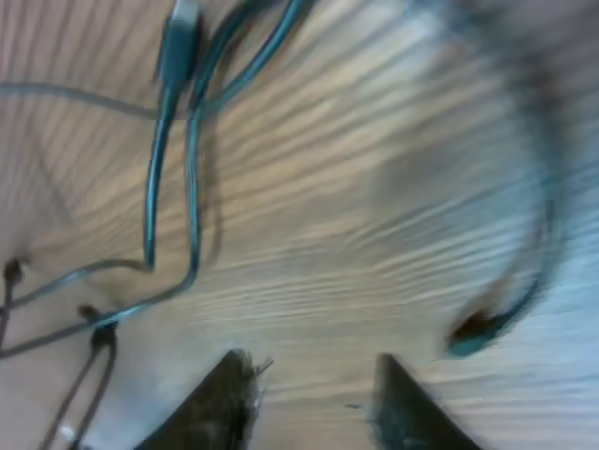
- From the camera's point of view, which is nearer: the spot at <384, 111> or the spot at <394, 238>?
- The spot at <384, 111> is closest.
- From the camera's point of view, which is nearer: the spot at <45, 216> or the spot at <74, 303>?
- The spot at <45, 216> is closest.
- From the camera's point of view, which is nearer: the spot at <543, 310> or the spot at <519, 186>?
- The spot at <519, 186> is closest.
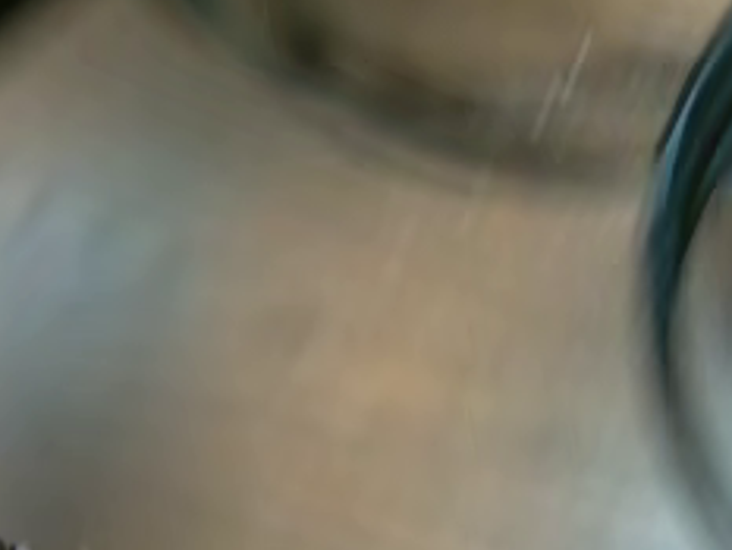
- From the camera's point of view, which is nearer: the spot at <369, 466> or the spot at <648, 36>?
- The spot at <648, 36> is closest.
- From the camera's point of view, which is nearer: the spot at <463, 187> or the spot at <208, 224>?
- The spot at <463, 187> is closest.
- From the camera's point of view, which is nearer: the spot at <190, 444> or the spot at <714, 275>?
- The spot at <714, 275> is closest.
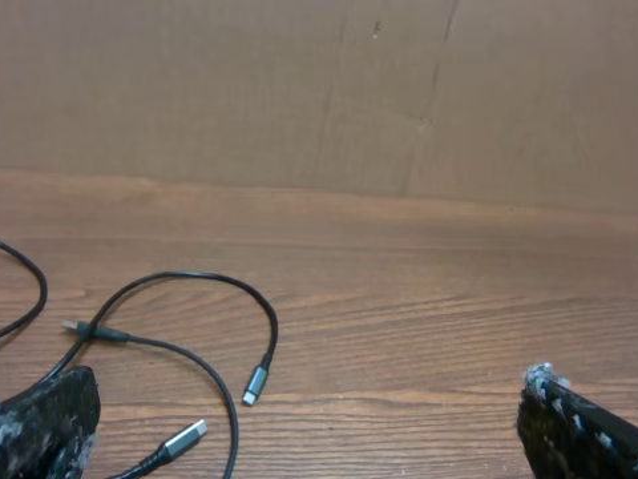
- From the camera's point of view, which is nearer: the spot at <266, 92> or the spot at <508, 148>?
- The spot at <266, 92> is closest.
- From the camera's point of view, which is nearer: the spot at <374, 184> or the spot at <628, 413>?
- The spot at <628, 413> is closest.
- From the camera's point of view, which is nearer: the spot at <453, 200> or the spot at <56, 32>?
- The spot at <56, 32> is closest.
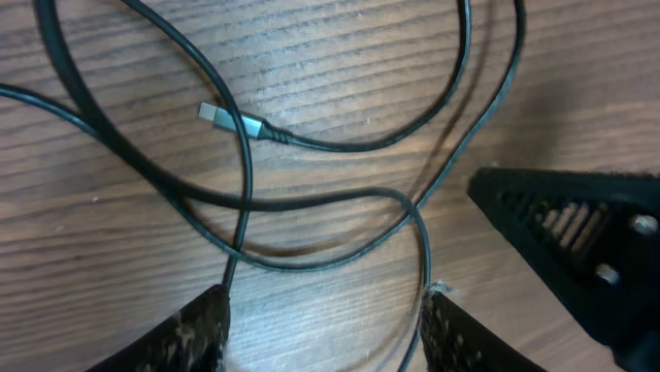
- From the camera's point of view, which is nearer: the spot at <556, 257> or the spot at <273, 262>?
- The spot at <556, 257> is closest.
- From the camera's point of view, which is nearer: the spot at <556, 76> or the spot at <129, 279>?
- The spot at <129, 279> is closest.
